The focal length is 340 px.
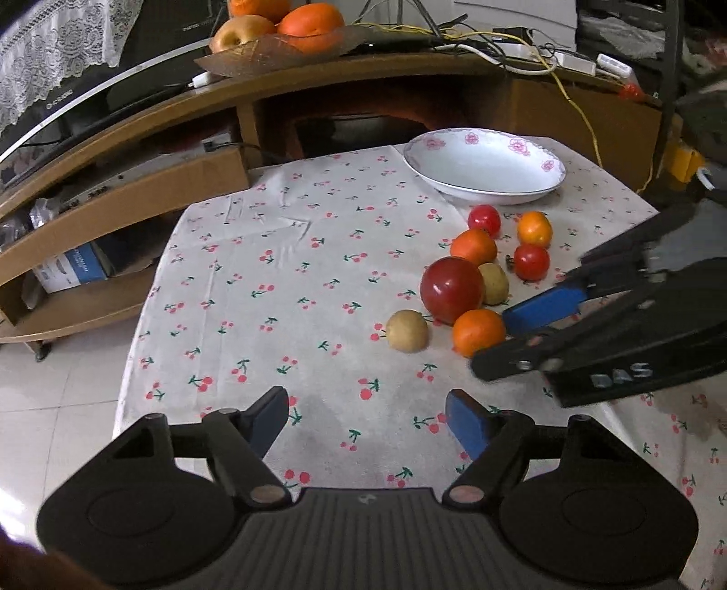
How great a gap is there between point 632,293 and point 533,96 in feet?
1.636

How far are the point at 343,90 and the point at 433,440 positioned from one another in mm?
541

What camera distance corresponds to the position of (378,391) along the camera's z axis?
0.189 metres

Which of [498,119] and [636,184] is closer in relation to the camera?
[498,119]

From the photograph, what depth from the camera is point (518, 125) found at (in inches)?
17.89

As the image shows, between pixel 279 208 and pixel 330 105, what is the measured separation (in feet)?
0.787

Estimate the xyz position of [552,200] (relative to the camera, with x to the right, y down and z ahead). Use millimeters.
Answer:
(204, -125, 314)

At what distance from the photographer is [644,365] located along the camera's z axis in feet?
0.312

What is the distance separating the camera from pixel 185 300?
0.252 m

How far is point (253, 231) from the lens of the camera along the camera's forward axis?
1.030 feet

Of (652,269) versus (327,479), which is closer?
(652,269)

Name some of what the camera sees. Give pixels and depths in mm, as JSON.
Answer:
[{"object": "cherry-print tablecloth", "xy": [282, 282], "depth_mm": 260}, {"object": "white flowered bowl", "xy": [484, 170], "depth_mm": 355}, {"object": "wooden tv stand", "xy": [318, 82], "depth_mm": 346}]

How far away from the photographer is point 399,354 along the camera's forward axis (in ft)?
0.676

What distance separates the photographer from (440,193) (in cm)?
33.3

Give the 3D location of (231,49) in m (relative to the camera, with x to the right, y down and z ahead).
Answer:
(-0.148, -0.291, 0.263)

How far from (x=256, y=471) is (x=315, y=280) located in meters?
0.202

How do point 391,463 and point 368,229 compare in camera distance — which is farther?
point 368,229

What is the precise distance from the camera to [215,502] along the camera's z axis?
53 millimetres
